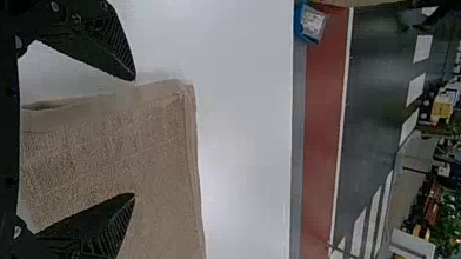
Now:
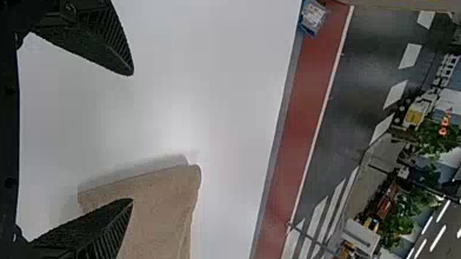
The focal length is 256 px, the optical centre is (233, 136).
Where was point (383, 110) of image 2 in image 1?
[407, 107]
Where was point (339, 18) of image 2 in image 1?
[340, 21]
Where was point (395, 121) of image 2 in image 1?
[422, 117]
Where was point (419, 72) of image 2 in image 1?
[436, 63]
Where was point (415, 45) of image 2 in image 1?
[425, 36]
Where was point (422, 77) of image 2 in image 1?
[440, 67]
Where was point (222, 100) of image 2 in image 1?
[214, 112]
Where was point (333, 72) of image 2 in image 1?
[345, 77]
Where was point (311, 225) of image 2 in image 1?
[353, 243]
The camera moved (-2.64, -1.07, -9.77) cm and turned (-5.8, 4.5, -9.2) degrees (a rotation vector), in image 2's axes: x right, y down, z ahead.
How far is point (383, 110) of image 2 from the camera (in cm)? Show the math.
Same point in image 1: (407, 107)
Lens distortion: small
With the camera's turn undone = (407, 107) rotated by (5.8, -4.5, 9.2) degrees = (385, 108)
Disparity in x = 385 - 383 = 2 px, too small to triangulate
Depth ≈ 587.7 cm
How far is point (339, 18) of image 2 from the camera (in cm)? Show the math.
Same point in image 1: (340, 21)
Lens distortion: small
With the camera's turn undone = (340, 21) rotated by (5.8, -4.5, 9.2) degrees = (341, 11)
Disparity in y = 11 - 18 = -7 px, too small to triangulate
Depth ≈ 250.8 cm
